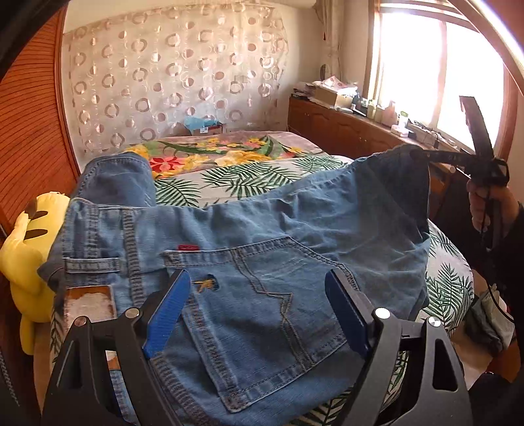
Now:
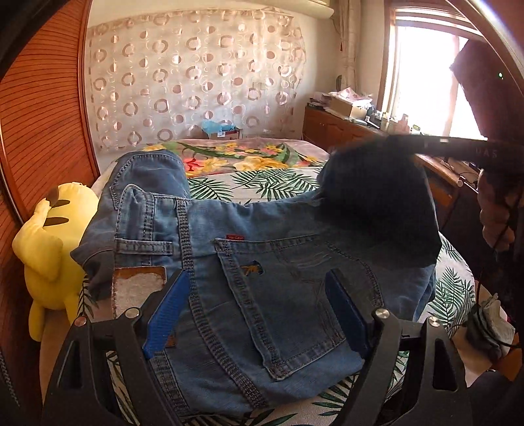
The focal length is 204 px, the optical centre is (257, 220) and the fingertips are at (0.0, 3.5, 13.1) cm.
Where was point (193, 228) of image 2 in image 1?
[141, 240]
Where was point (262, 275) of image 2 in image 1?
[218, 291]
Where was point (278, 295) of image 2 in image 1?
[237, 314]
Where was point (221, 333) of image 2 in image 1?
[171, 358]
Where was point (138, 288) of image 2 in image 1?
[86, 309]
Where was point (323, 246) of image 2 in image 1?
[295, 250]
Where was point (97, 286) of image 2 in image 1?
[60, 304]
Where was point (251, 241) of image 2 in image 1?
[208, 250]
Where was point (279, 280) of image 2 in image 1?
[238, 296]
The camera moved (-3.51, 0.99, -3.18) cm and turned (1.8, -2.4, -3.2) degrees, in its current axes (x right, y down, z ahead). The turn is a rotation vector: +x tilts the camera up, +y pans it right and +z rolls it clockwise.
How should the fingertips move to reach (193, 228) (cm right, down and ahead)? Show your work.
Same point in image 1: (141, 240)
Lens distortion: too large to triangulate
Depth by eye ~ 19.9 cm
Right of the camera ~ -6.5 cm
Down from the camera ~ 0.8 cm
Offset = (right, down, depth) - fingertips = (-6.5, 0.8, 19.9) - (0.0, 3.5, 13.1) = (-6.5, -2.7, 6.8) cm
Between the fingers? no
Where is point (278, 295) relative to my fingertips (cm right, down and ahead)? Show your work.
Same point in image 1: (237, 314)
Lens distortion: too large to triangulate
Depth by eye ~ 18.2 cm
Right of the camera ~ 2.0 cm
Down from the camera ~ 7.1 cm
Offset = (right, down, depth) - fingertips = (2.0, 7.1, 18.2) - (0.0, 3.5, 13.1) = (2.0, 3.6, 5.1) cm
Between the fingers? no
